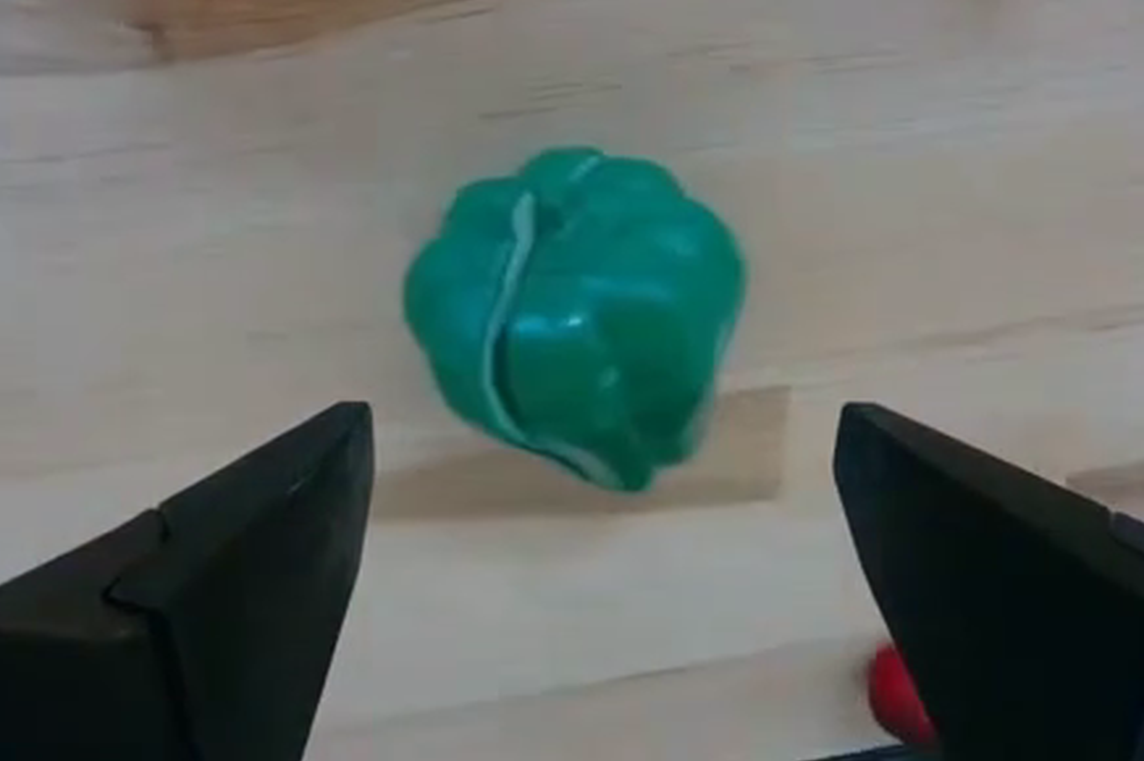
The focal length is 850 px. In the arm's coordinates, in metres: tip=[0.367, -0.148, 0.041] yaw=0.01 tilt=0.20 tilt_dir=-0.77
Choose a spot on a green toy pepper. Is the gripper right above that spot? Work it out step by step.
Green toy pepper: pixel (573, 318)
Spot straight below the gripper: (604, 389)
Gap right in the picture ≈ -0.004 m
Gap up in the picture ≈ 0.010 m
Picture right, in the arm's axes = (cos(yaw), sin(yaw)) = (cos(0.01), sin(0.01)) = (1.000, 0.010)
Picture up, in the arm's axes = (-sin(yaw), cos(yaw)) = (-0.010, 1.000)
Move = gap right × picture right + gap up × picture up = -0.004 × (1.000, 0.010) + 0.010 × (-0.010, 1.000) = (-0.004, 0.010) m
Goal = tip + move = (0.367, -0.148) + (-0.004, 0.010) = (0.363, -0.138) m
Distance to move = √((-0.004)² + 0.010²) = 0.011 m
Lined up (within 0.02 m)? 0.011 < 0.02, so yes
